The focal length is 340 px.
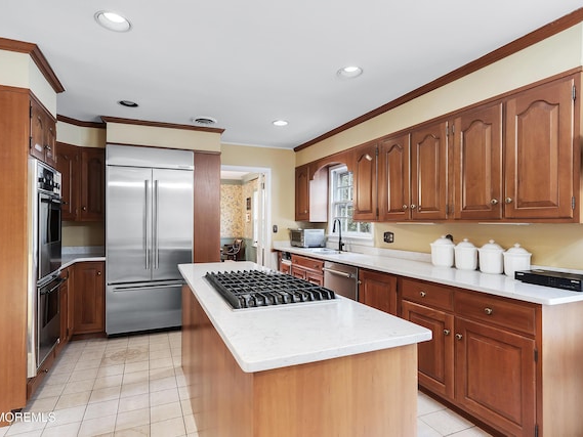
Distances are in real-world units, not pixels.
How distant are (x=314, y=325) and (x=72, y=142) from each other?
3.93 meters

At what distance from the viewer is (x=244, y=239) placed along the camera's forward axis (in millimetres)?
8671

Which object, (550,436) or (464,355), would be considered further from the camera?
(464,355)

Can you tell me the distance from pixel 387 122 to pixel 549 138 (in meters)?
1.55

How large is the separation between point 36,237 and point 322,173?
354cm

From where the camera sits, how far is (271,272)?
235 centimetres

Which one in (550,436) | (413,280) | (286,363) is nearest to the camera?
(286,363)

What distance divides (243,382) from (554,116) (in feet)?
7.38

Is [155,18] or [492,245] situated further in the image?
[492,245]

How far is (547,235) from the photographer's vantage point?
2329mm

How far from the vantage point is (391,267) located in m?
2.86

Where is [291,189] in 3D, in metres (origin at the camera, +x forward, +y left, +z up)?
(5.35, 0.00, 0.45)

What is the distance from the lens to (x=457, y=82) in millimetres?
2648

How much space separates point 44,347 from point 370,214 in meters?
3.11

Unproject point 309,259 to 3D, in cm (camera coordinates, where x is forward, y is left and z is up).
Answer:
(414, -22, -50)

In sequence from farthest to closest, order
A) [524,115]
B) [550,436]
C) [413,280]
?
[413,280], [524,115], [550,436]

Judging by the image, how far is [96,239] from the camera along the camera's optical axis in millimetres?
4256

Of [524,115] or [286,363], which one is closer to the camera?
[286,363]

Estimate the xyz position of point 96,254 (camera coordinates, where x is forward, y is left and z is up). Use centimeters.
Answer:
(417, 244, -45)

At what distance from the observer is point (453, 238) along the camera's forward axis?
2.98 meters

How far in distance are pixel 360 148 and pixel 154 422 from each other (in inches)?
124

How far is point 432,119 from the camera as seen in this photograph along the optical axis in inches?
112

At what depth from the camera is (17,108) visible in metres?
2.19
